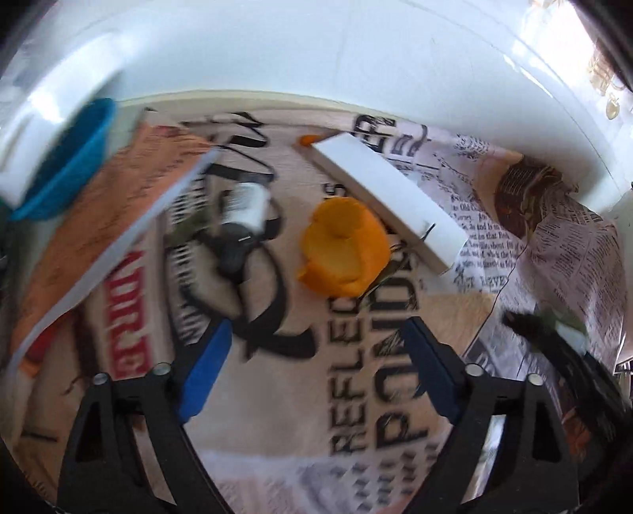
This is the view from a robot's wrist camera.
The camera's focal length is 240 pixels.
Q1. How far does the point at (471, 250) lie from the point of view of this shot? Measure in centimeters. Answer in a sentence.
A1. The point at (471, 250) is at a depth of 19.5 centimeters.

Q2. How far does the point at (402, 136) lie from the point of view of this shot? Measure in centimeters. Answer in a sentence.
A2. The point at (402, 136) is at a depth of 21.6 centimeters.

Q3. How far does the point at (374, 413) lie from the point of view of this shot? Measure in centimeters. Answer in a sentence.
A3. The point at (374, 413) is at a depth of 12.8 centimeters.

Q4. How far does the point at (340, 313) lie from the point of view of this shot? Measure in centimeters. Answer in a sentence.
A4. The point at (340, 313) is at a depth of 16.0 centimeters.

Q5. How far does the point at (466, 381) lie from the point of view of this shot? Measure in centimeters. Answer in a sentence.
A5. The point at (466, 381) is at a depth of 6.1 centimeters.

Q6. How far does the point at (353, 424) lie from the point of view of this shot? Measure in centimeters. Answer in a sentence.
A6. The point at (353, 424) is at a depth of 12.3 centimeters.

